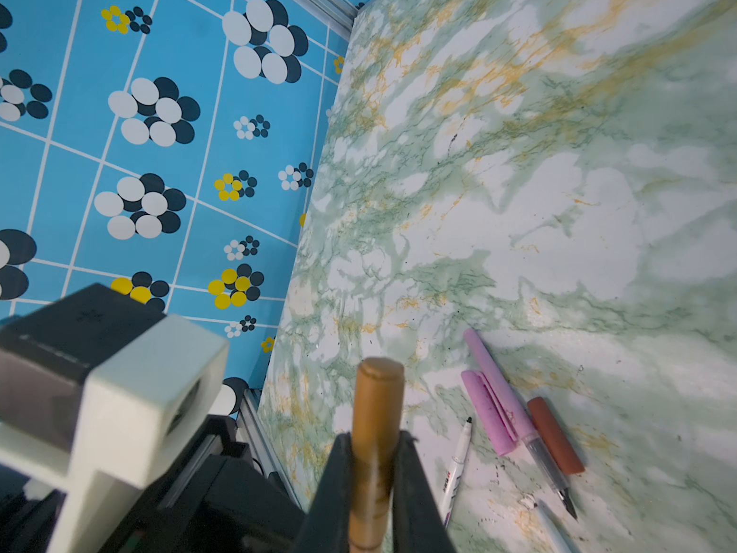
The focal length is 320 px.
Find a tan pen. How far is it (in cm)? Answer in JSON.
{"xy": [380, 375], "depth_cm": 7.7}
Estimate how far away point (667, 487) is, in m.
0.158
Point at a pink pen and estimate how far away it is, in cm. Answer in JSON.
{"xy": [500, 410], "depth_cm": 22.7}
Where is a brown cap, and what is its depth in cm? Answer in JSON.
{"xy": [554, 438], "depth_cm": 19.3}
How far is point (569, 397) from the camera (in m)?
0.199
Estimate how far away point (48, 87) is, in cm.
43.3
